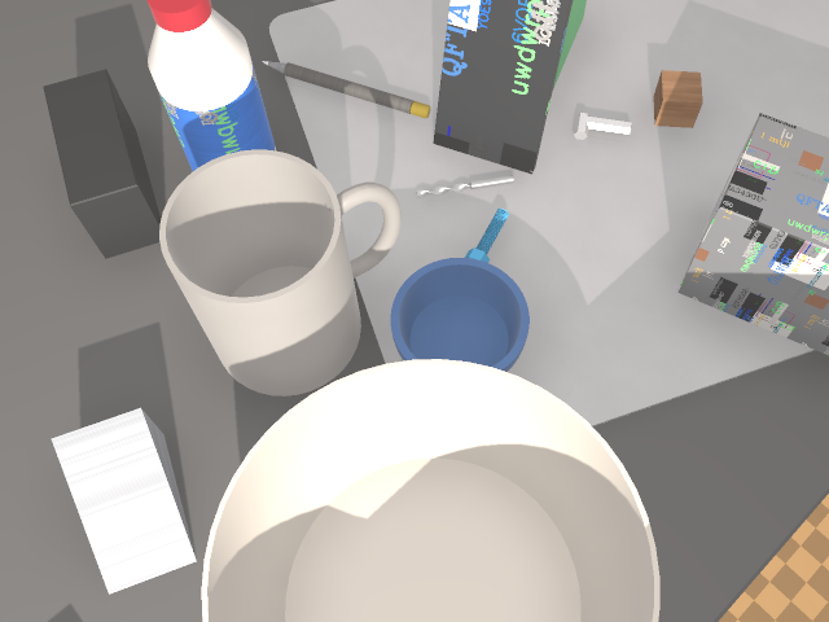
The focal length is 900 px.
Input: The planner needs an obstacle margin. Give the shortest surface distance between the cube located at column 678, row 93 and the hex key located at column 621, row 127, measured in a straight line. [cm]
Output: 1.6 cm
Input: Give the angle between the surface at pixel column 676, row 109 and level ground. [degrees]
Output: 90 deg
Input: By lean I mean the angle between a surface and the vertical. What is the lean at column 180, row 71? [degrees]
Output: 26 deg
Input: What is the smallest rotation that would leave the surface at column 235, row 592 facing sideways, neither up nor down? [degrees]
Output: 9 deg
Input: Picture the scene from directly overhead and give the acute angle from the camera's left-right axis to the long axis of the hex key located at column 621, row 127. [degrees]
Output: 11 deg
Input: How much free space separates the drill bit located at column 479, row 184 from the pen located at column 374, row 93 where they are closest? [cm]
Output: 5.5 cm
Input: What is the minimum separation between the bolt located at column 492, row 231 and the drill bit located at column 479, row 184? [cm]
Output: 2.1 cm
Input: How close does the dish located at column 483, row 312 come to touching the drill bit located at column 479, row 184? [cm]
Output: 6.6 cm
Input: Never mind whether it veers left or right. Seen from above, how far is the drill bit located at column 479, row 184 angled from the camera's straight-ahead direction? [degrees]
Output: 84 deg
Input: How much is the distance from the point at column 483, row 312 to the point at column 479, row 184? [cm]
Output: 9.0 cm
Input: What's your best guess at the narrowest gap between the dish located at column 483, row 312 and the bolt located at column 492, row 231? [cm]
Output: 1.1 cm
